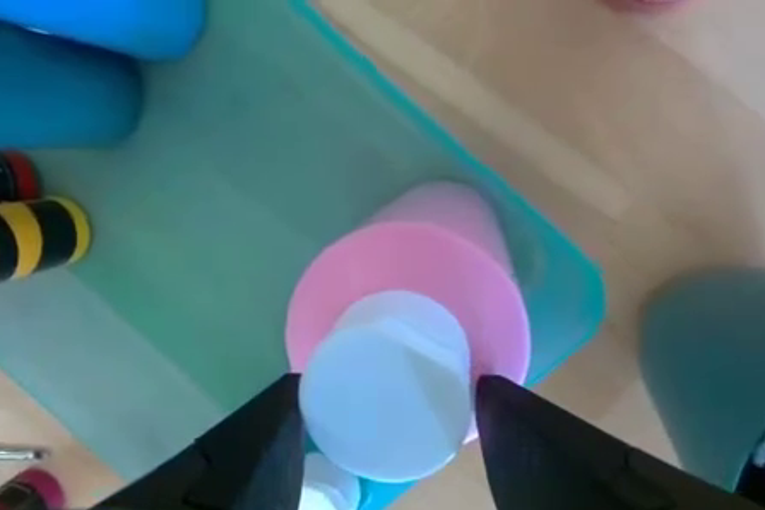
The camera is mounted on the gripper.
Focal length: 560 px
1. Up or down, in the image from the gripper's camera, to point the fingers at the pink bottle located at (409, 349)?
up
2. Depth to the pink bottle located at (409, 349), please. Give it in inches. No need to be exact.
4 inches
